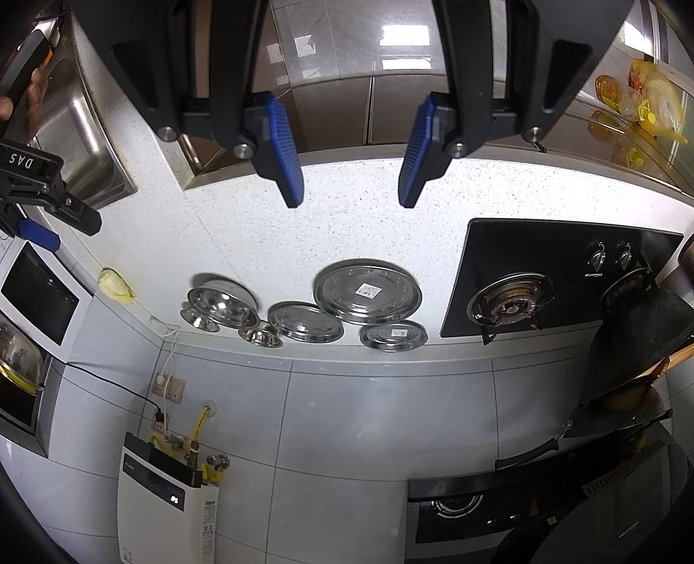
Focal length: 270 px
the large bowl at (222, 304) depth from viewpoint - 0.58 meters.
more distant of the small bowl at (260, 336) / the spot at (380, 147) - The small bowl at (260, 336).
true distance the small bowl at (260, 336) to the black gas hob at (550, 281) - 0.72 meters.
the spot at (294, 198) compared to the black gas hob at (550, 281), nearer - The spot at (294, 198).
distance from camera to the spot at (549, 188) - 0.28 meters.
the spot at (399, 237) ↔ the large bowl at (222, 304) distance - 0.44 meters.
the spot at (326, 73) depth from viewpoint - 0.79 meters.
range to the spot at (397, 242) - 0.40 meters.
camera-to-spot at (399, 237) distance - 0.39 meters.
